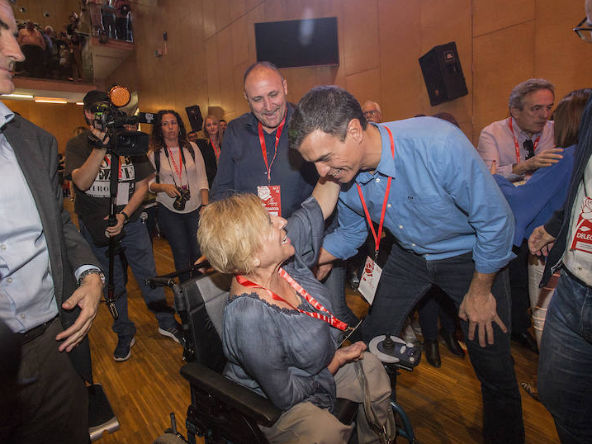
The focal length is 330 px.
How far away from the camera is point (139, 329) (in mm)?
3247

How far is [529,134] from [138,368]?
3.70 meters

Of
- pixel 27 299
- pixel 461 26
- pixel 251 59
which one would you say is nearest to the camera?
pixel 27 299

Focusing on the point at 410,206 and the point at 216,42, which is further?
the point at 216,42

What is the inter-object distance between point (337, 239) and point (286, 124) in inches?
34.9

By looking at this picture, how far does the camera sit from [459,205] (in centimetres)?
138

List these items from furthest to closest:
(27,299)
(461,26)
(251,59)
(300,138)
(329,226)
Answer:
(251,59), (461,26), (329,226), (300,138), (27,299)

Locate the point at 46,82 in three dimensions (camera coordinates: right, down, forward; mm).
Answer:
(-8410, -4720, 10790)

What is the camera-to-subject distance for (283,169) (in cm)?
211

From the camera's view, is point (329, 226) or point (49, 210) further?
point (329, 226)

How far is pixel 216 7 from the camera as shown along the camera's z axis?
7.32 meters

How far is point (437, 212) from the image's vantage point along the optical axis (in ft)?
4.69

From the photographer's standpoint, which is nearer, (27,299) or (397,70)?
(27,299)

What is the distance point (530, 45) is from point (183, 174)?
3.52 metres

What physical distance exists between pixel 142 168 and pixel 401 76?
339 centimetres

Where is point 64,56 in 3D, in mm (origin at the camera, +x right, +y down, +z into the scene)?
(-8112, -5807, 11223)

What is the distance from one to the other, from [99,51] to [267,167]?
12.8m

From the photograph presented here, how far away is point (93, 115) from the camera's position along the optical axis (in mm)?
2079

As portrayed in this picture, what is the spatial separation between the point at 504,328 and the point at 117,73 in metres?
16.0

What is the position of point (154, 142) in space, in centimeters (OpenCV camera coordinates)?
(-146, -83, 338)

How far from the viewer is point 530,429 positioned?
1944 mm

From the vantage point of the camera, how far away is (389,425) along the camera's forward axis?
4.73 feet

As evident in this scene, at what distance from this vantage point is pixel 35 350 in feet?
3.36
